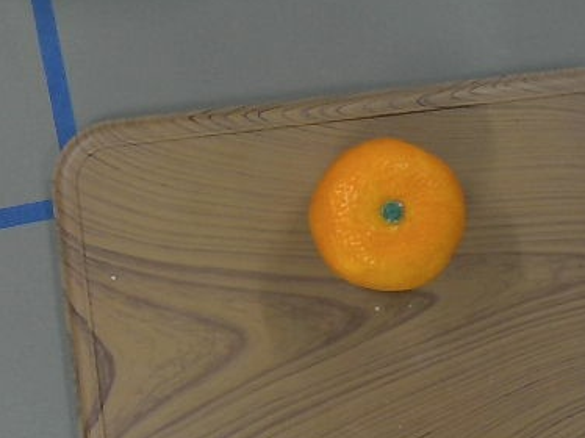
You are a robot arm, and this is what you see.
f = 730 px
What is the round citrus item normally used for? It is normally eaten as a fruit.
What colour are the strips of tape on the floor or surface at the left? Blue
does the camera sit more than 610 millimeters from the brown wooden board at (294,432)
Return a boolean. false
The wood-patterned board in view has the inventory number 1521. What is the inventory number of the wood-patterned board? Number 1521
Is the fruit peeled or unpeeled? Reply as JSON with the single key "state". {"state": "unpeeled"}
